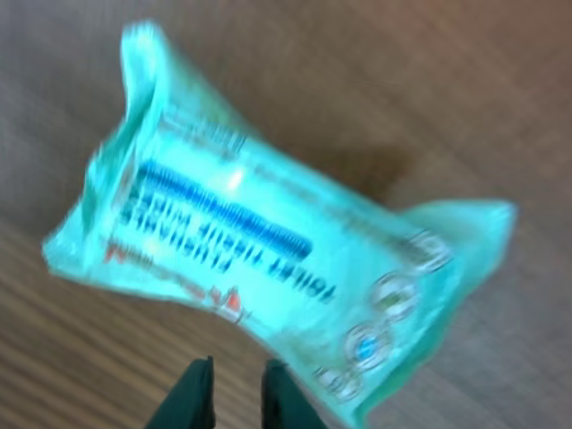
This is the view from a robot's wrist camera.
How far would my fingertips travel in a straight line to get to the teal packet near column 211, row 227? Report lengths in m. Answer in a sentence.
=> The distance separating the teal packet near column 211, row 227 from the fingertips is 0.037 meters.
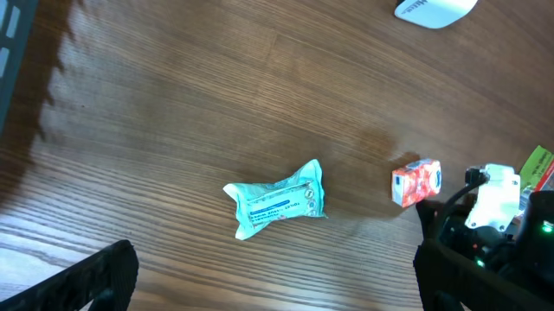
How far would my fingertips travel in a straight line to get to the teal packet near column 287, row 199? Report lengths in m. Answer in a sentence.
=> The distance separating the teal packet near column 287, row 199 from the fingertips is 0.242 meters.
